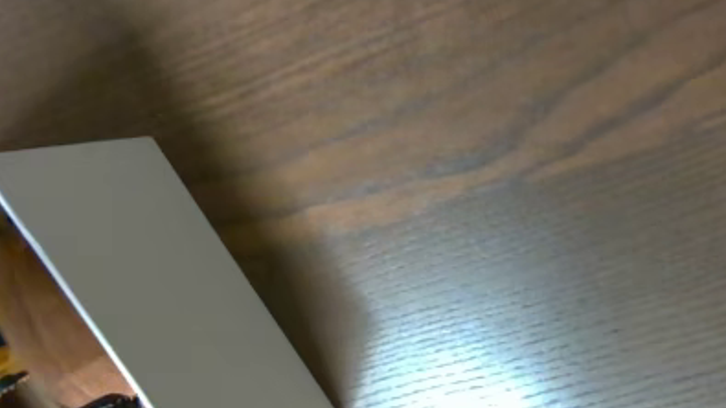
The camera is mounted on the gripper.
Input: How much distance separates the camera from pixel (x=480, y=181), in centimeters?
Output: 27.9
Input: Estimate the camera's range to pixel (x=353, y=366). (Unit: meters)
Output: 0.312
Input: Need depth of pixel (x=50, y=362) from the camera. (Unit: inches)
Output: 10.4
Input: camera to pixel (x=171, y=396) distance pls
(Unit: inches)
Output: 9.3
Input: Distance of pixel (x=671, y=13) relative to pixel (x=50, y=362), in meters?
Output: 0.304
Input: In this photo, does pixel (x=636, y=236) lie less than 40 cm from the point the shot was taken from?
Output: Yes.
